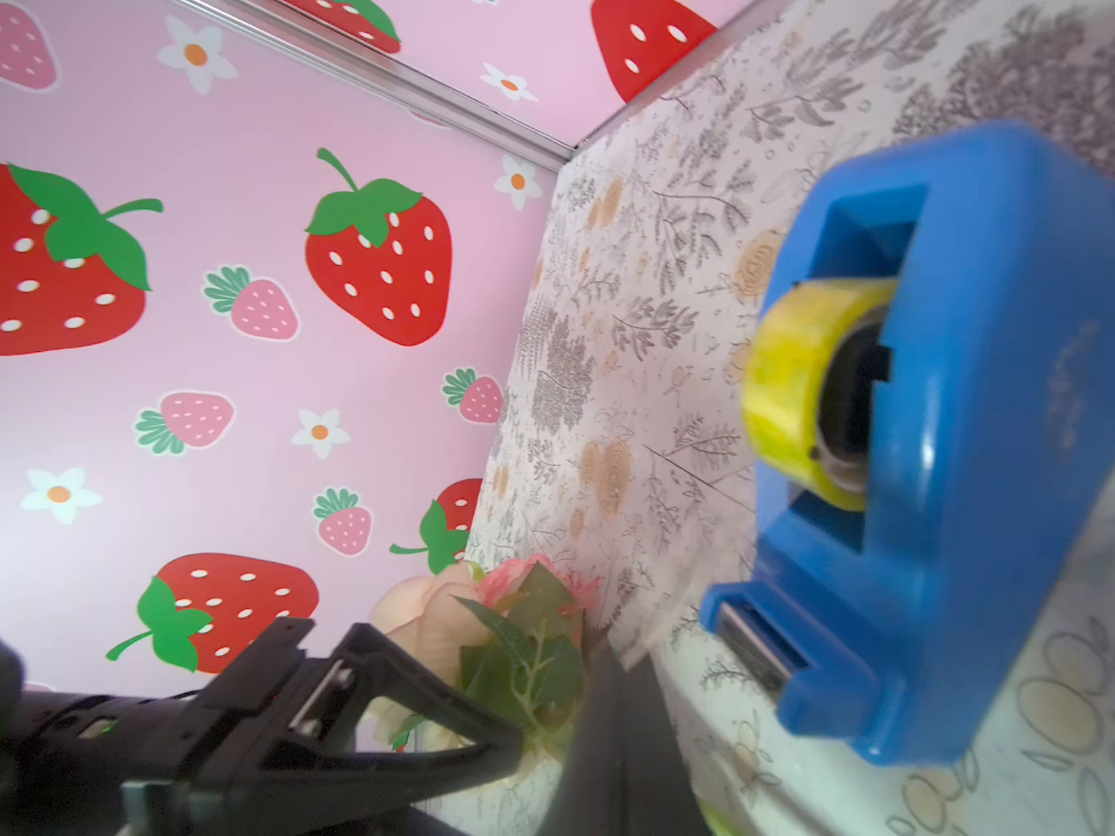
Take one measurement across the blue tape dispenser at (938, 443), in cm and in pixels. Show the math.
True size ~ 7.0 cm
Edge pixels: (752, 354), (1087, 515)
Apparent size = sqrt((1087 - 752)**2 + (515 - 354)**2) = 372 px
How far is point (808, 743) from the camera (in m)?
0.14
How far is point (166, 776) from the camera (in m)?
0.12
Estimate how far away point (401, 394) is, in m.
0.64
